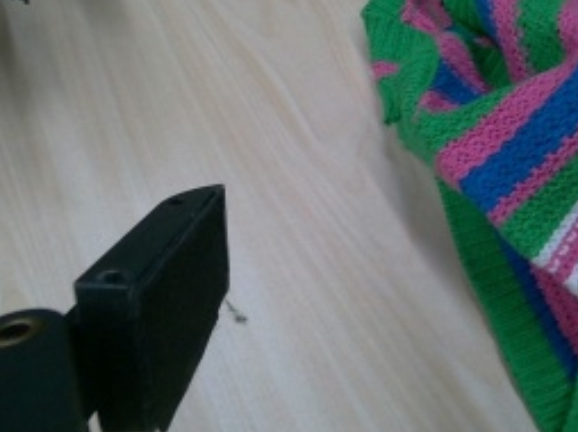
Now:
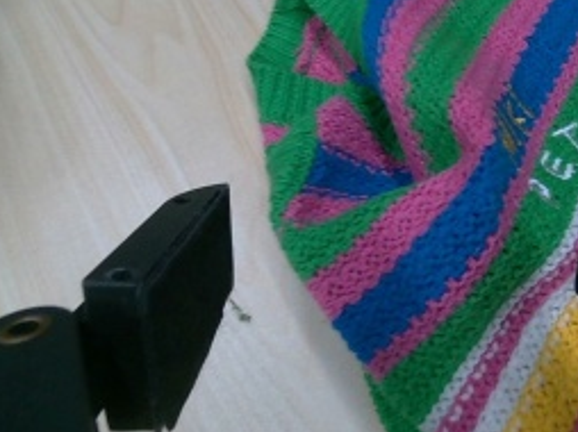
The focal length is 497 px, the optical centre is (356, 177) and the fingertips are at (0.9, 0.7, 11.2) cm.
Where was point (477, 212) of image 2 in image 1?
out of view
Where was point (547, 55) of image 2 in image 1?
out of view
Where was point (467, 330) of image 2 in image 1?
[573, 184]
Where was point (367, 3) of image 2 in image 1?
out of view
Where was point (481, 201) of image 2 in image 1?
out of view
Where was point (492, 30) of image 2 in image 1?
out of view
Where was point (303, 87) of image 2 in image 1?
[409, 35]
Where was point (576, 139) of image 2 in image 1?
out of view
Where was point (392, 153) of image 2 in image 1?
[489, 81]
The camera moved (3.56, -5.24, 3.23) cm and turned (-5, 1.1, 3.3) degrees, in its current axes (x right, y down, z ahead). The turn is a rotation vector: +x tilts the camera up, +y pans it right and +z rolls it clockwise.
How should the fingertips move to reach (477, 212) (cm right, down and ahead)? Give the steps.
In image 1: out of view, so can't triangulate
Depth by eye ≈ 13.0 cm
Right of the camera = (x − centre x) × depth / focal length = (477 − 356) × 13.0 / 497 = 3.2 cm
Down from the camera = (y − centre y) × depth / focal length = (212 − 177) × 13.0 / 497 = 0.9 cm
Offset = (right, down, depth) − fingertips = (3.2, 0.9, 13.0) − (0.9, 0.7, 11.2) = (2.3, 0.2, 1.8) cm
Between the fingers? no
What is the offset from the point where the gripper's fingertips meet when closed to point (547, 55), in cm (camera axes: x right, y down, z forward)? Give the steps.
In image 1: out of view, so can't triangulate
Depth by eye ≈ 16.2 cm
Right of the camera = (x − centre x) × depth / focal length = (547 − 356) × 16.2 / 497 = 6.2 cm
Down from the camera = (y − centre y) × depth / focal length = (55 − 177) × 16.2 / 497 = -4.0 cm
Offset = (right, down, depth) − fingertips = (6.2, -4.0, 16.2) − (0.9, 0.7, 11.2) = (5.3, -4.7, 5.0) cm
Between the fingers? no
